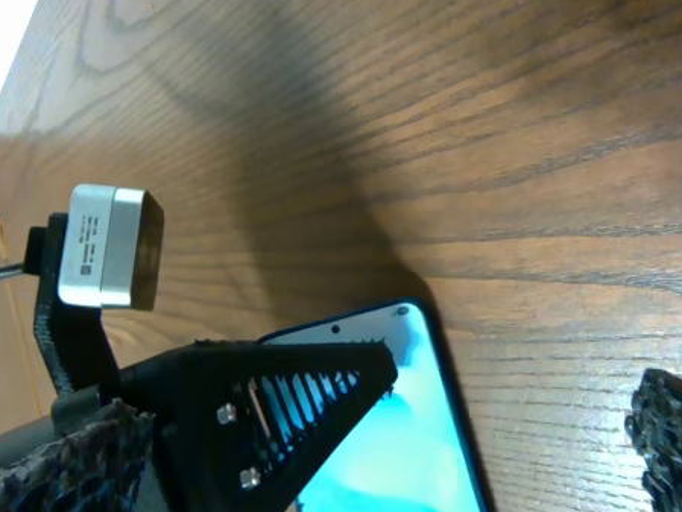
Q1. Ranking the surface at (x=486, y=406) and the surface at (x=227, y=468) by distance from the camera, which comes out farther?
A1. the surface at (x=486, y=406)

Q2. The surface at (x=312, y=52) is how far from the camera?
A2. 221 mm

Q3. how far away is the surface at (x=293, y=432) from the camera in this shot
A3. 168 mm

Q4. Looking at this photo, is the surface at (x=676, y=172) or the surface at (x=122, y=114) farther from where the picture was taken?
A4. the surface at (x=122, y=114)

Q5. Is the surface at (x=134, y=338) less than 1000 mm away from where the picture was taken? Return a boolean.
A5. true

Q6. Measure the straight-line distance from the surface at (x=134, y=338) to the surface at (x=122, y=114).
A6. 191 mm

